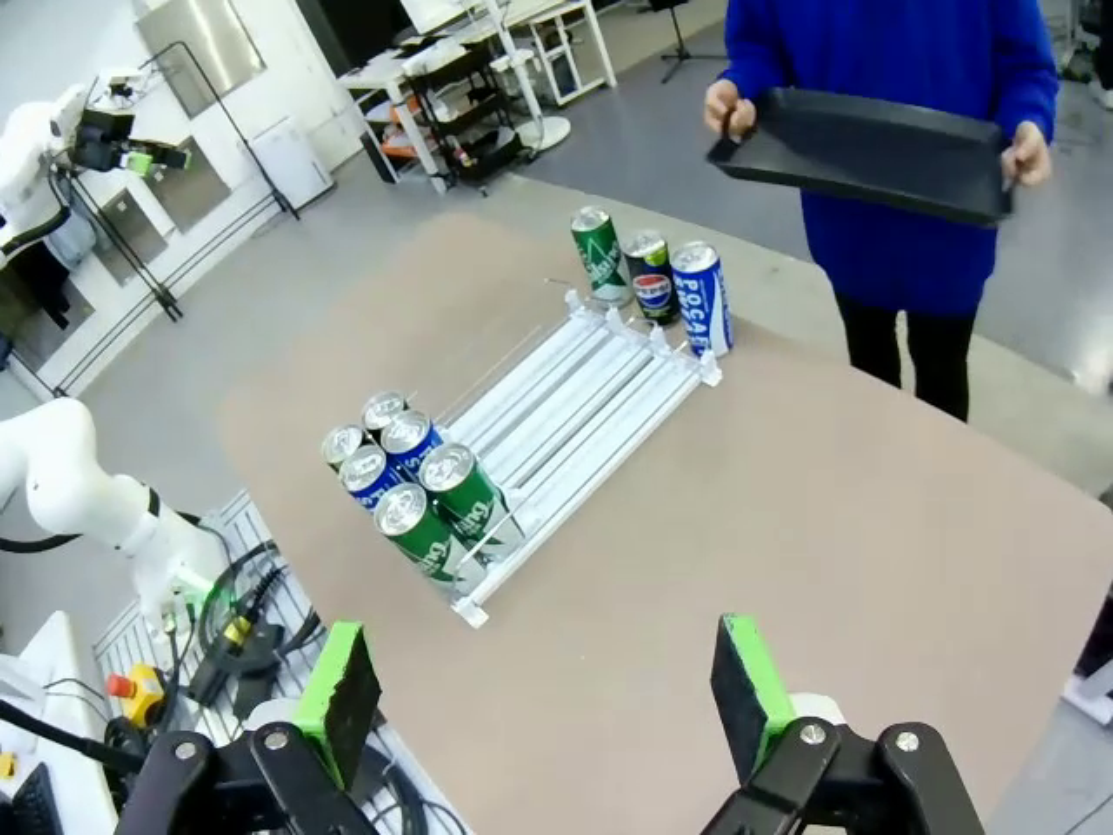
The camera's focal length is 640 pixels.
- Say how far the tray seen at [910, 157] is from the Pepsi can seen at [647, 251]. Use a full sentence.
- Measured in 3D, the distance from the tray seen at [910, 157] to the Pepsi can seen at [647, 251] is 32.6cm.
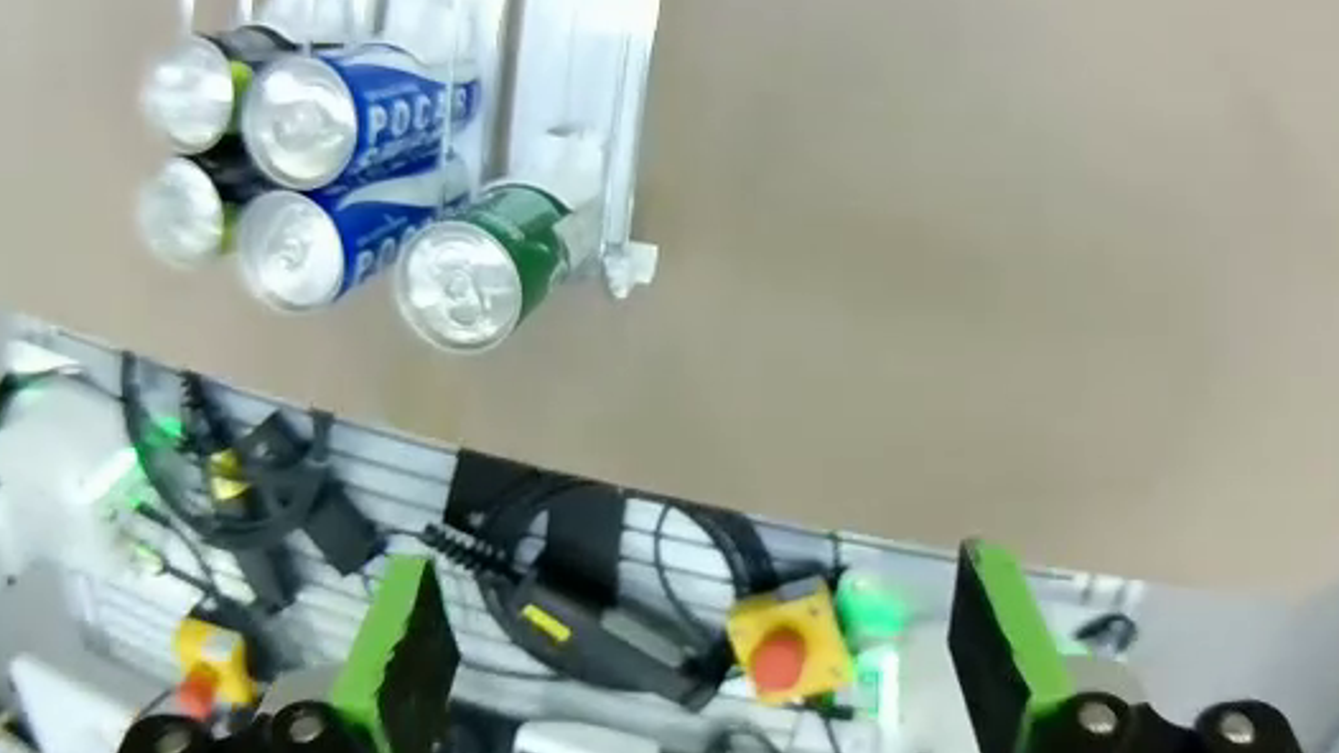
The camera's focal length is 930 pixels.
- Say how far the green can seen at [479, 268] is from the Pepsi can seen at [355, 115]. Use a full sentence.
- Measured in 3D, the distance from the green can seen at [479, 268] to the Pepsi can seen at [355, 115] is 7.5cm.
